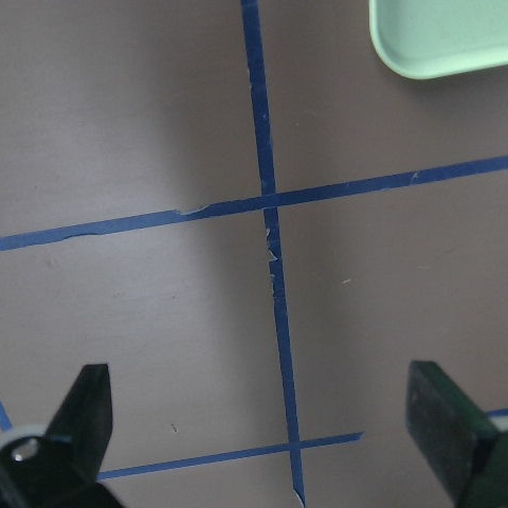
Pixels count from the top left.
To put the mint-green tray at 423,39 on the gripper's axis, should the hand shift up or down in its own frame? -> Up.
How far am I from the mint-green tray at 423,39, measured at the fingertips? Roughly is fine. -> 244 mm.
